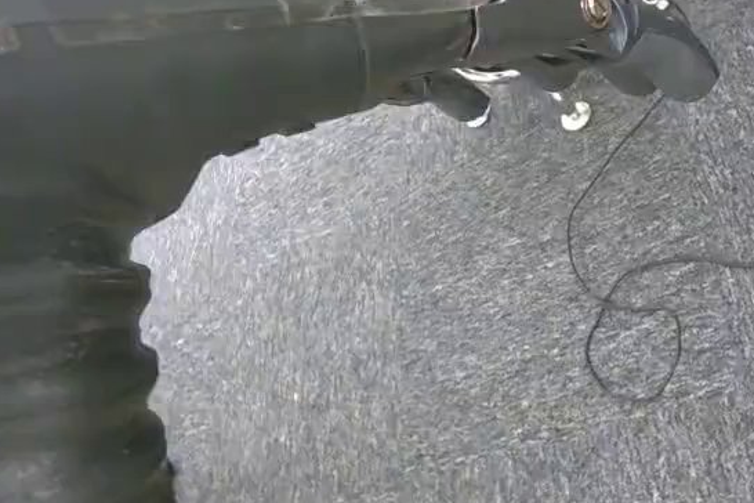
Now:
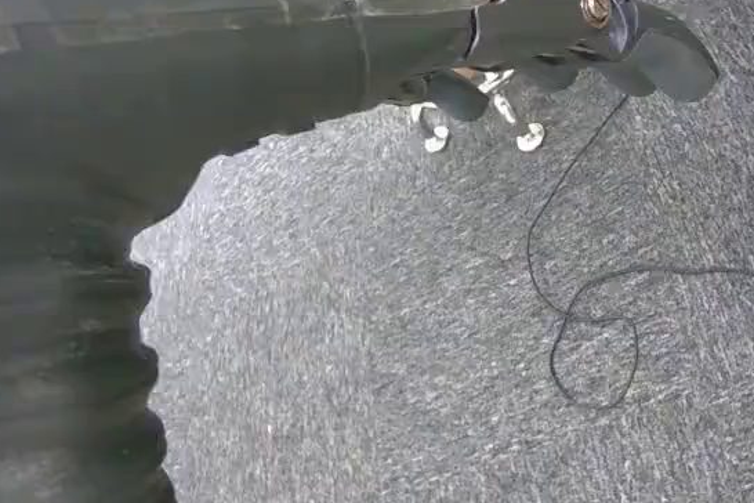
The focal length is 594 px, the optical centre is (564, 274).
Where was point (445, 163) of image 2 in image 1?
[486, 139]
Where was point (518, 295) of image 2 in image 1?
[555, 278]
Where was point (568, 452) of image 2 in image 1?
[599, 443]
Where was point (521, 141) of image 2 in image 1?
[566, 120]
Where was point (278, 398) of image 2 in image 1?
[305, 367]
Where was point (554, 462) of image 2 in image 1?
[585, 452]
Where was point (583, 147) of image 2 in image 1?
[631, 129]
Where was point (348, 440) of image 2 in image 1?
[374, 413]
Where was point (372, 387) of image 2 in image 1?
[400, 362]
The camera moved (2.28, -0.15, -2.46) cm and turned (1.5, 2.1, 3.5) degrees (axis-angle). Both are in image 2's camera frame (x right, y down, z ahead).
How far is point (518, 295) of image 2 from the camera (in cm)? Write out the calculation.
In image 1: (555, 278)
Lens distortion: small
Without the rotation = (555, 278) rotated by (-1.5, -2.1, -3.5) degrees = (534, 295)
Parallax in x = 534 - 518 = 16 px
Pixels from centre = 534 - 564 = -30 px
Depth = (focal length · move right - pixels from centre · move ahead) / parallax = (594 · 2.28 - (-30) · (-2.46)) / 16 = (1354.32 - 73.8) / 16 = 1280.52 / 16 = 80.0 cm
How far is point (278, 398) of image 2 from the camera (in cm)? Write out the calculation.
In image 1: (305, 367)
Lens distortion: small
Without the rotation = (305, 367) rotated by (-1.5, -2.1, -3.5) degrees = (284, 401)
Parallax in x = 284 - 278 = 6 px, too small to triangulate
Estimated depth ≈ 93.1 cm
